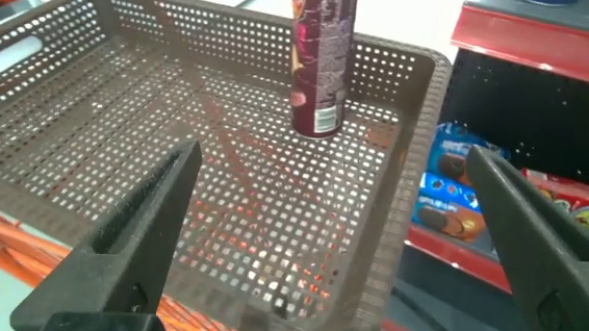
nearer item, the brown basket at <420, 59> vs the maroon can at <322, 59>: the maroon can
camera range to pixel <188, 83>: 0.484 meters
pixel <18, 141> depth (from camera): 0.413 meters
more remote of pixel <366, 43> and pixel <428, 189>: pixel <428, 189>
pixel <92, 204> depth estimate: 0.362 meters
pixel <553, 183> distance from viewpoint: 0.597 meters
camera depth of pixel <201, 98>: 0.465 meters
